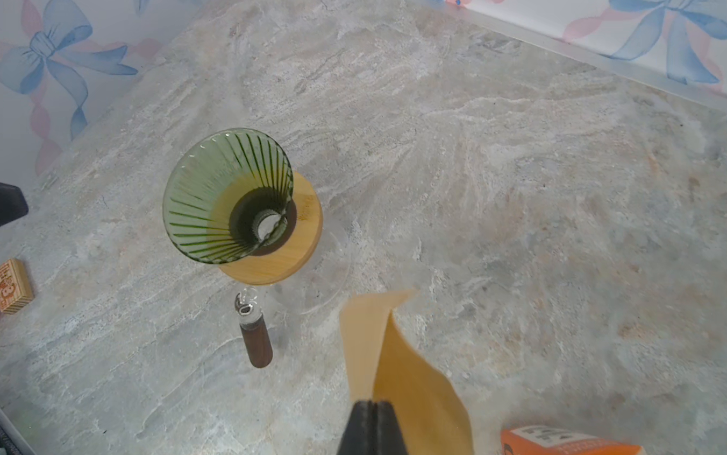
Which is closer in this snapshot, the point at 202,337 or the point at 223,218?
the point at 223,218

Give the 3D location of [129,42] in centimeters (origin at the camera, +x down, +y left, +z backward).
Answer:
(-29.4, 39.3, -61.3)

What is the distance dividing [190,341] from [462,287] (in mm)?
303

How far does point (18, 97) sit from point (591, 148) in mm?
772

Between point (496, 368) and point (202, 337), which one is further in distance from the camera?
point (202, 337)

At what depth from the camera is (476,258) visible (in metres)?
0.399

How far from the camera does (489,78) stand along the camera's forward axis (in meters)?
0.480

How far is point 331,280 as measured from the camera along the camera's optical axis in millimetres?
414

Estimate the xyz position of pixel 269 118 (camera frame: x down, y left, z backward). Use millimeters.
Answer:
(-144, 132, -509)

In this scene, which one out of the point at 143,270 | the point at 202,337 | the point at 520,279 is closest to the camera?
the point at 520,279

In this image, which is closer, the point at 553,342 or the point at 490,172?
the point at 553,342

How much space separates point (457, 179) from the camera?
1.428ft

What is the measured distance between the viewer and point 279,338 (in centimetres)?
39.9

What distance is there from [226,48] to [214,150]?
373 mm

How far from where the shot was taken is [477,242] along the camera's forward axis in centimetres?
40.5

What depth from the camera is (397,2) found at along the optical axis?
0.555 meters

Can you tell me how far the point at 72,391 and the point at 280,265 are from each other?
308 mm

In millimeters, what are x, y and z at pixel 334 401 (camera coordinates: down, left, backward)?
(162, 29, -369)

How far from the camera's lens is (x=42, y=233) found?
0.490 meters

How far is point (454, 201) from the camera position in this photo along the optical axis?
426 millimetres

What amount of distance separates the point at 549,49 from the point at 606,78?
8.2cm

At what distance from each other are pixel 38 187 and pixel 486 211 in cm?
60.9

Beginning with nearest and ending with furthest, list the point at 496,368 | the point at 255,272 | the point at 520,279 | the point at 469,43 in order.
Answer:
the point at 255,272 → the point at 496,368 → the point at 520,279 → the point at 469,43
